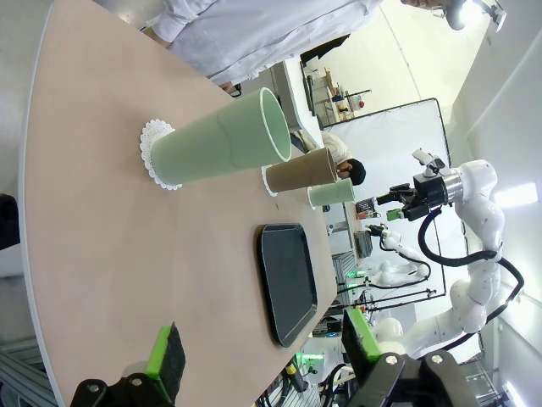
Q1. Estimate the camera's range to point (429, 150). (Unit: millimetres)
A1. Its depth is about 3323 mm.

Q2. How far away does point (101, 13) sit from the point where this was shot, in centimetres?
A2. About 29.9 cm from the camera.

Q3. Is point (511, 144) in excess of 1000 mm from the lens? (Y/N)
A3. Y

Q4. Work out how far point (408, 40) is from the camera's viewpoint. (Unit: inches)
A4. About 171.9 in from the camera.

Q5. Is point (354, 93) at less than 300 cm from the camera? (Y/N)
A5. N

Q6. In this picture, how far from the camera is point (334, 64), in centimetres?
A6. The depth is 478.0 cm.

